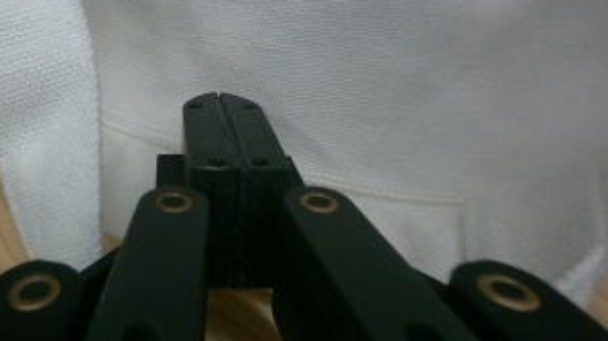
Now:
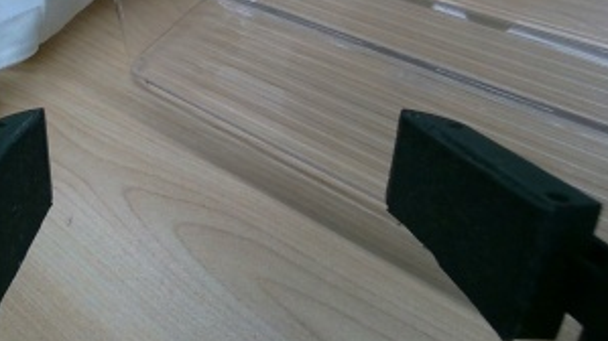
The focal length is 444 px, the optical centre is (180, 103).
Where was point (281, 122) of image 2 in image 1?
out of view
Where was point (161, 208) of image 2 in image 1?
out of view
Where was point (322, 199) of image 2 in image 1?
out of view
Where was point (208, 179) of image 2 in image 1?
out of view
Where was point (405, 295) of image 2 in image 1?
out of view
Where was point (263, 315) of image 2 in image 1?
out of view
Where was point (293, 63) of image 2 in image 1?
out of view
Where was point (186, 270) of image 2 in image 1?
out of view
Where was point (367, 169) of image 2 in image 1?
out of view
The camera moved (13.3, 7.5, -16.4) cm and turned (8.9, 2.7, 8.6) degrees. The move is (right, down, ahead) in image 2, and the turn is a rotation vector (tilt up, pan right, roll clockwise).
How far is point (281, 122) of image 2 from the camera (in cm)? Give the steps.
Match in image 1: out of view, so can't triangulate
Depth ≈ 21.1 cm
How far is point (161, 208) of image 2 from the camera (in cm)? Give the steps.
Match in image 1: out of view, so can't triangulate
Depth ≈ 18.7 cm
